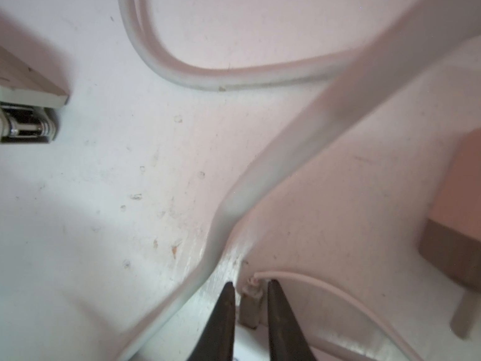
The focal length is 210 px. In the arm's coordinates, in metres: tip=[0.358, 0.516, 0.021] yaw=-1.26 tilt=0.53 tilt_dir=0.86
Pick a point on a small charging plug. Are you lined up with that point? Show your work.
Small charging plug: pixel (250, 305)
Where the gripper would land: (256, 289)
Gap right in the image ≈ -0.002 m
Gap up in the image ≈ -0.008 m
Image right, in the arm's axes = (cos(yaw), sin(yaw)) = (cos(-1.26), sin(-1.26)) = (0.306, -0.952)
Image up, in the arm's axes = (-sin(yaw), cos(yaw)) = (0.952, 0.306)
Move = gap right * image right + gap up * image up = -0.002 * (0.306, -0.952) + (-0.008) * (0.952, 0.306) = (-0.008, -0.001) m
Target = tip + move = (0.358, 0.516) + (-0.008, -0.001) = (0.350, 0.515) m
Distance to move = sqrt((-0.008)^2 + (-0.001)^2) = 0.008 m
Lined up (within 0.02 m)? 0.008 < 0.02, so yes
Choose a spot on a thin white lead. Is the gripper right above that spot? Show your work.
Thin white lead: pixel (323, 282)
Where the gripper would land: (256, 289)
Gap right in the image ≈ 0.030 m
Gap up in the image ≈ 0.006 m
Image right, in the arm's axes = (cos(yaw), sin(yaw)) = (cos(-1.26), sin(-1.26)) = (0.306, -0.952)
Image up, in the arm's axes = (-sin(yaw), cos(yaw)) = (0.952, 0.306)
Move = gap right * image right + gap up * image up = 0.030 * (0.306, -0.952) + 0.006 * (0.952, 0.306) = (0.015, -0.027) m
Target = tip + move = (0.358, 0.516) + (0.015, -0.027) = (0.373, 0.489) m
Distance to move = sqrt(0.015^2 + (-0.027)^2) = 0.031 m
Lined up (within 0.02 m)? 0.031 >= 0.02, so no
